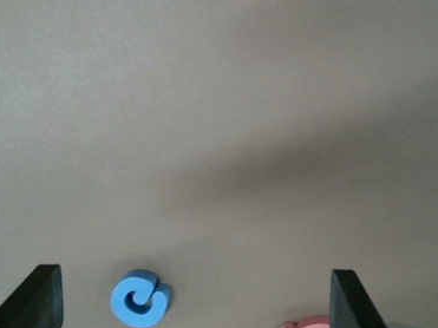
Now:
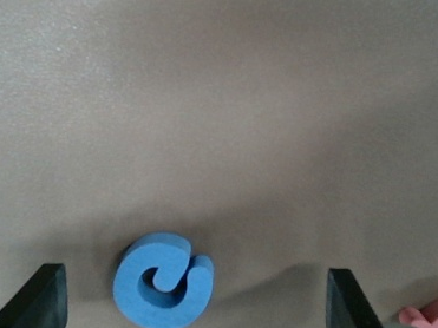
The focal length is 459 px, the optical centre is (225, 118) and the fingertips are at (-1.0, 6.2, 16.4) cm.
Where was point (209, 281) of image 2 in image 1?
[165, 300]
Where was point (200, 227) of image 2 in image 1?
[162, 263]
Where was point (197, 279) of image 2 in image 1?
[158, 298]
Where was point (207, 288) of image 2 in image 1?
[164, 304]
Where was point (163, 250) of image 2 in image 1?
[138, 281]
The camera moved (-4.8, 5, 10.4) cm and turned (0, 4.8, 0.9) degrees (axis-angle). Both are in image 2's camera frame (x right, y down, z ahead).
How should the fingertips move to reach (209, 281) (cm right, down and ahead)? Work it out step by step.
Same point in image 1: (165, 300)
Lens distortion: small
Without the rotation = (165, 300) rotated by (0, -4.8, -0.9) degrees = (128, 304)
Disparity in x = 128 - 209 = -81 px
Pixels from centre = 128 - 225 = -97 px
Depth = (focal length * move right - pixels from centre * move ahead) / disparity = (459 * (-4.8) - (-97) * 10.4) / (-81) = (-2203.2 - (-1008.8)) / (-81) = -1194.4 / (-81) = 14.7 cm
Right of the camera = (x - centre x) * depth / focal length = (209 - 225) * 14.7 / 459 = -0.5 cm
Down from the camera = (y - centre y) * depth / focal length = (281 - 118) * 14.7 / 459 = 5.2 cm
From the fingertips = (right, down, depth) - fingertips = (-0.5, 5.2, 14.7) - (-1.0, 6.2, 16.4) = (0.5, -1.0, -1.7) cm
Between the fingers? maybe
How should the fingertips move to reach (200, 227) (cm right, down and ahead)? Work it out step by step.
Same point in image 1: (162, 263)
Lens distortion: small
Without the rotation = (162, 263) rotated by (0, -4.8, -0.9) degrees = (125, 266)
Disparity in x = 125 - 200 = -75 px
Pixels from centre = 125 - 225 = -100 px
Depth = (focal length * move right - pixels from centre * move ahead) / disparity = (459 * (-4.8) - (-100) * 10.4) / (-75) = (-2203.2 - (-1040)) / (-75) = -1163.2 / (-75) = 15.5 cm
Right of the camera = (x - centre x) * depth / focal length = (200 - 225) * 15.5 / 459 = -0.8 cm
Down from the camera = (y - centre y) * depth / focal length = (227 - 118) * 15.5 / 459 = 3.7 cm
From the fingertips = (right, down, depth) - fingertips = (-0.8, 3.7, 15.5) - (-1.0, 6.2, 16.4) = (0.2, -2.5, -0.9) cm
Between the fingers? no
